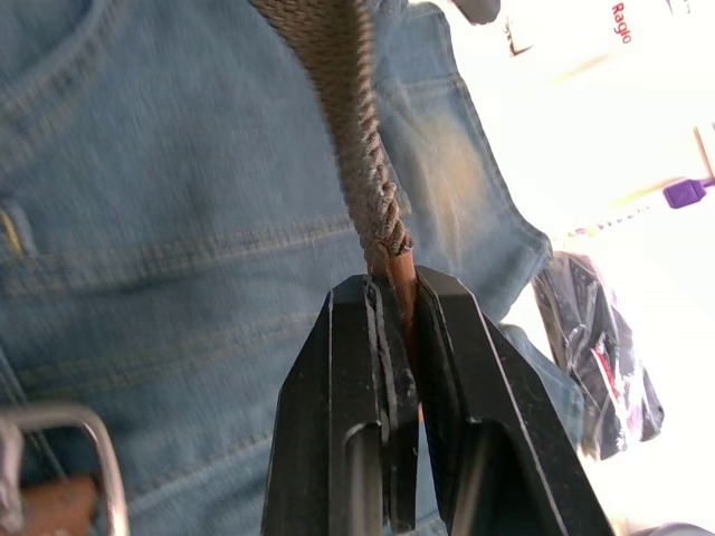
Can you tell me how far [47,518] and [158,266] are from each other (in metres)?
0.079

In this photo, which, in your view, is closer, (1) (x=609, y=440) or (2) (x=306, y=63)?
(2) (x=306, y=63)

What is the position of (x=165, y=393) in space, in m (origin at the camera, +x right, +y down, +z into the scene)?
(-0.063, 0.042, 0.143)

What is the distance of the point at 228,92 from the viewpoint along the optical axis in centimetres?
20.1

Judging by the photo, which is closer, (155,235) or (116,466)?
(116,466)

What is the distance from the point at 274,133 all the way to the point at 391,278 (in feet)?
0.517

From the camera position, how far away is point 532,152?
1.590 ft

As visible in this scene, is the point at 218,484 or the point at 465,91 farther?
the point at 465,91

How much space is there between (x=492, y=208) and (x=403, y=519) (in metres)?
0.372

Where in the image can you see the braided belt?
[348,101]

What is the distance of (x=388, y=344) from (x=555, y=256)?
0.460 meters

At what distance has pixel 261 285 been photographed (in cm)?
18.5

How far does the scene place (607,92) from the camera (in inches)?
21.29

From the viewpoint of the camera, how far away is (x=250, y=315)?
17.5cm

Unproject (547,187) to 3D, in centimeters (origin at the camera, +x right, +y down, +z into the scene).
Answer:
(20.1, -8.2, 46.5)

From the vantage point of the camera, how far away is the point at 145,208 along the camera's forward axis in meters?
0.158

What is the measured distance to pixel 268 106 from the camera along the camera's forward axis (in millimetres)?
218

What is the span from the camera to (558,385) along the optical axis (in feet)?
1.332
